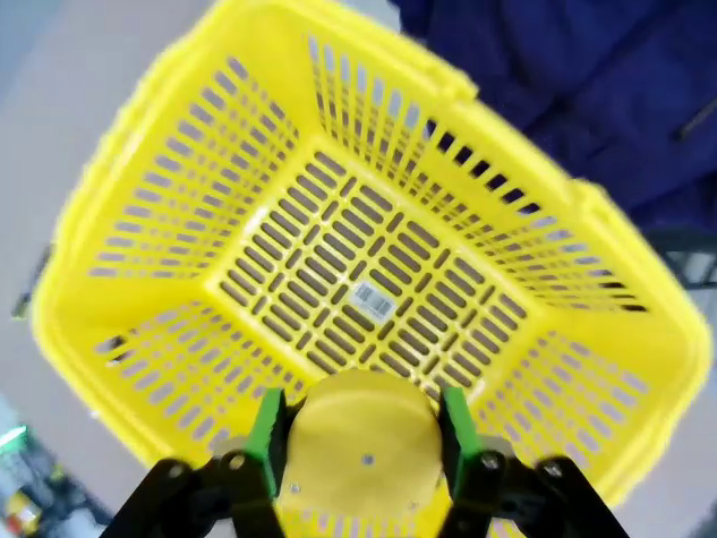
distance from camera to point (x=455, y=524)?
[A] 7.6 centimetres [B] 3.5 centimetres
A
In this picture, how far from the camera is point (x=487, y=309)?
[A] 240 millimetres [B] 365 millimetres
B
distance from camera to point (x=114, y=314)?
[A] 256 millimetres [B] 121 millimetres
A
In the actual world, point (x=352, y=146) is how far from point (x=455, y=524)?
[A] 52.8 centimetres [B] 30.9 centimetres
B
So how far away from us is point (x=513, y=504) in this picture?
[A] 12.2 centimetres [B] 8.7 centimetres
B
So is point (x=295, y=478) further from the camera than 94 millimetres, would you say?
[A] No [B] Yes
B
